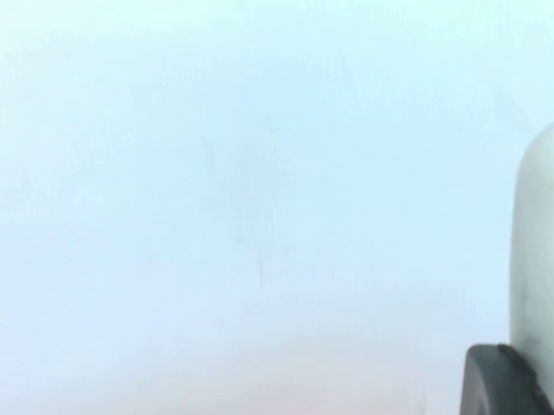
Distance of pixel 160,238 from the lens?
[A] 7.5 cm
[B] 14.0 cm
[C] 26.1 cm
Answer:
[C]
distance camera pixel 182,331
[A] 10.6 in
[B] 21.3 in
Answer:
[A]
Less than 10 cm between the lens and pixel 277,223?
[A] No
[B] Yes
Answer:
[A]
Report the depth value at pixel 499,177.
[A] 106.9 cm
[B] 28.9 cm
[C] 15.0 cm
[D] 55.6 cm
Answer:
[B]
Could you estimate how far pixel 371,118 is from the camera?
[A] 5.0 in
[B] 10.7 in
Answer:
[B]
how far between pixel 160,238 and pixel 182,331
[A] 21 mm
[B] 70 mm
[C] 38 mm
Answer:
[C]
